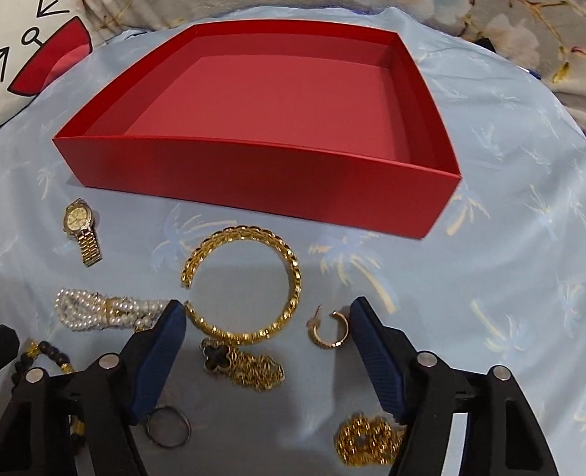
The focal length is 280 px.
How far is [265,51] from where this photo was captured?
0.915 feet

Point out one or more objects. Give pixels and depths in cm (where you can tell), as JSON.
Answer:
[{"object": "gold hoop earring", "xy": [328, 329]}, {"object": "pearl bracelet", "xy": [102, 314]}, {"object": "gold bangle", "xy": [293, 286]}, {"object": "empty red box", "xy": [248, 181], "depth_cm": 13.7}, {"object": "black-clover gold chain", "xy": [242, 363]}, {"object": "silver ring", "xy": [168, 427]}]

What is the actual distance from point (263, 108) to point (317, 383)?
20.2cm

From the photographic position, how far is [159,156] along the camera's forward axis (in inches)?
5.11

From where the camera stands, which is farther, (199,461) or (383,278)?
(383,278)

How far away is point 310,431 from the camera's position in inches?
3.73

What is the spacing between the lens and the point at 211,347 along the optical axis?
11.1 cm

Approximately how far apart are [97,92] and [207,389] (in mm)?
359

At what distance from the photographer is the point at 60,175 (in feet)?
0.581

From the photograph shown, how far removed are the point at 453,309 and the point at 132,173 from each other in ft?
0.637

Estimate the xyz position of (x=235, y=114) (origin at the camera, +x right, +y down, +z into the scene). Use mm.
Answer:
(-45, -100, 210)

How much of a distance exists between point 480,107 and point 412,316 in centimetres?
25.1

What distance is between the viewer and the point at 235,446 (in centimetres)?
8.9

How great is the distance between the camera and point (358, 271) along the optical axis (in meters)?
0.137

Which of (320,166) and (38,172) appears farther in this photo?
(38,172)

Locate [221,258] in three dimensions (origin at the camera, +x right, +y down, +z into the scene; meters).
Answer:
(-0.036, 0.010, 0.139)

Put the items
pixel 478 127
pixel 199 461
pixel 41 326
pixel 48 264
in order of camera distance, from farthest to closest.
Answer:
pixel 478 127, pixel 48 264, pixel 41 326, pixel 199 461

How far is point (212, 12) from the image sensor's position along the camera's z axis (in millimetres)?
372
